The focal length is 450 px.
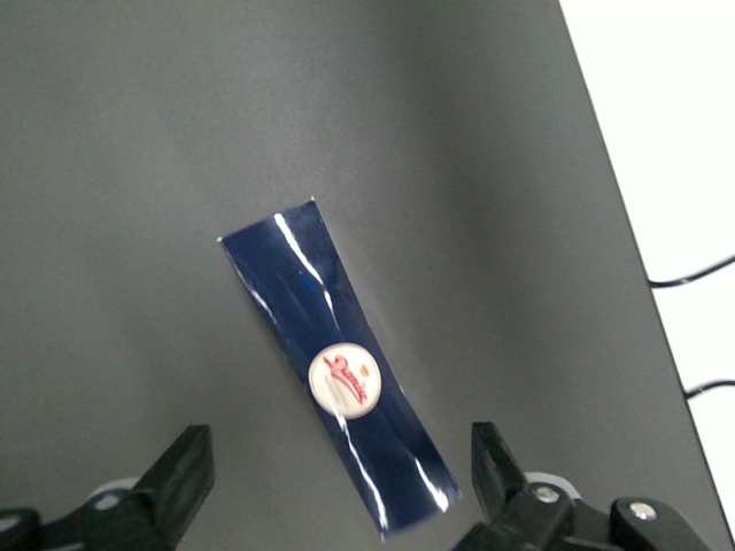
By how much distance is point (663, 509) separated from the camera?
94 mm

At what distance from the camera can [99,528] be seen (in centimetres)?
9.4

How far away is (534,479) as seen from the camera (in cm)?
31.5

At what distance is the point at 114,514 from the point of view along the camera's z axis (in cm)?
9.8

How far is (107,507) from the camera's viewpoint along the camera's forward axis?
0.332 ft

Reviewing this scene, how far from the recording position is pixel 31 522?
0.323ft

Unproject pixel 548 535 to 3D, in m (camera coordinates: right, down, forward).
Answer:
(0.035, 0.051, 0.088)

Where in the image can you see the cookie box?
[334, 366]

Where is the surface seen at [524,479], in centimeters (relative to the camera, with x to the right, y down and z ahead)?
(4.0, 5.1, 11.5)

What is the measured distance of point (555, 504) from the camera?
0.10m

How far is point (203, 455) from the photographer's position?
0.468 feet
